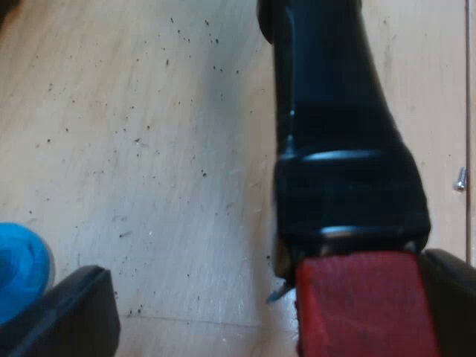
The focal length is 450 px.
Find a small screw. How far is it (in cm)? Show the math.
Position in the image: (460, 185)
Endpoints: (459, 191), (461, 168)
Size in pixels = √((461 - 459)² + (191 - 168)²) = 23 px
Actual size ≈ 1.3 cm
Depth = focal length × actual size / size in pixels = 450 × 1.3 / 23 = 25.4 cm
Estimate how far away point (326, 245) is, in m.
0.090
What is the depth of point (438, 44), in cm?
27.0
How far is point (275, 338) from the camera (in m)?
0.221
